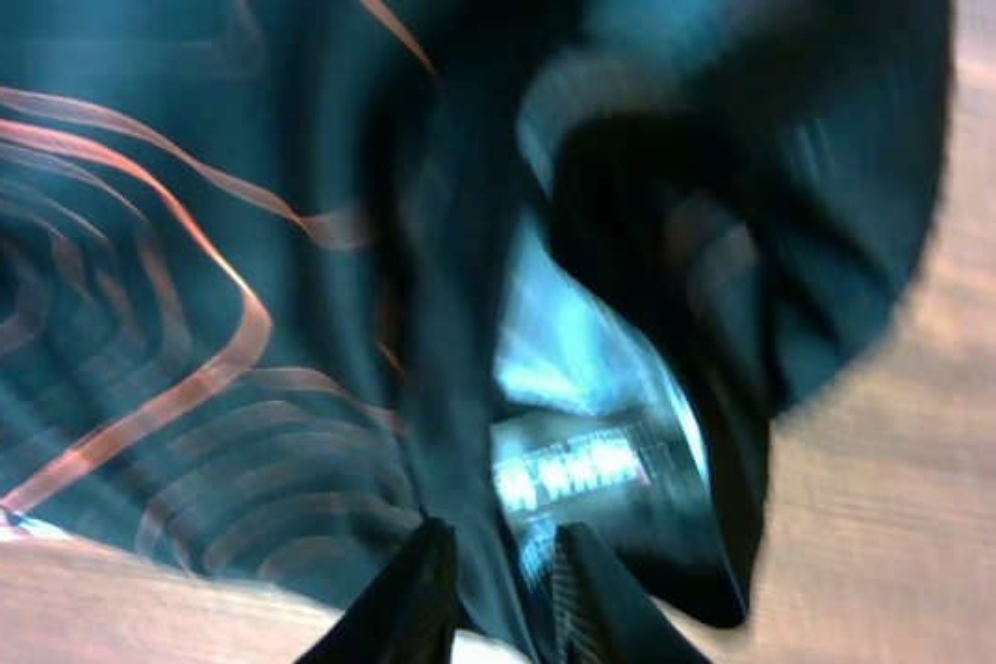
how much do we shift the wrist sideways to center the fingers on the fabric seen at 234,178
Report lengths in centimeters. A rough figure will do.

About 6 cm left, I think.

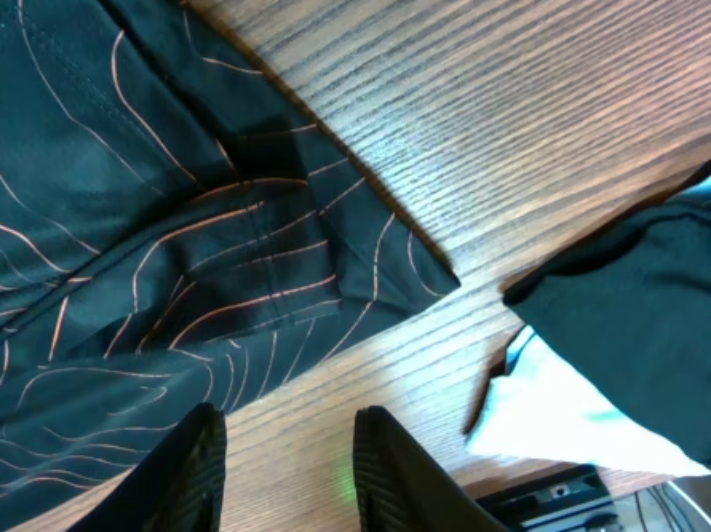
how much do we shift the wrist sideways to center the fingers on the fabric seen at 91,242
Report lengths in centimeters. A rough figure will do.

About 6 cm left, I think.

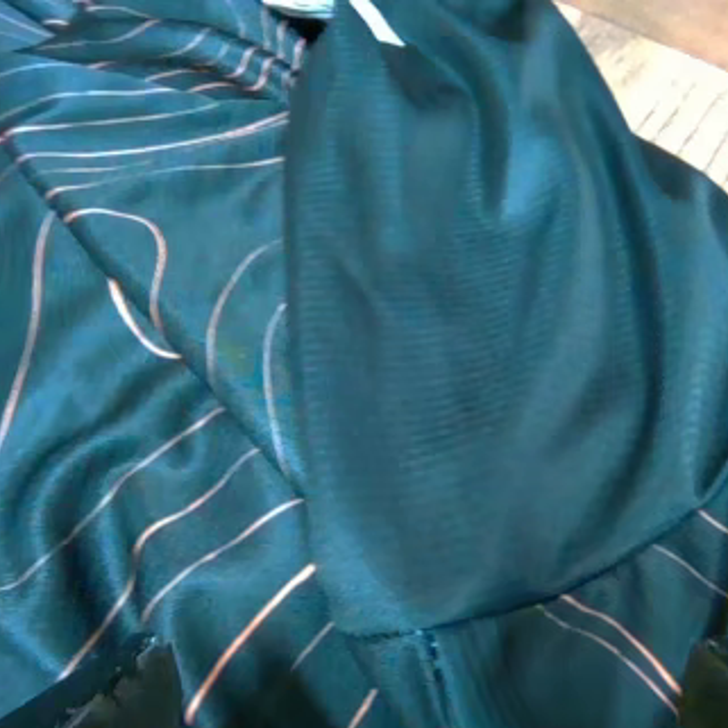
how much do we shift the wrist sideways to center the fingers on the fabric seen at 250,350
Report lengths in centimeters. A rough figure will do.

About 4 cm left, I think.

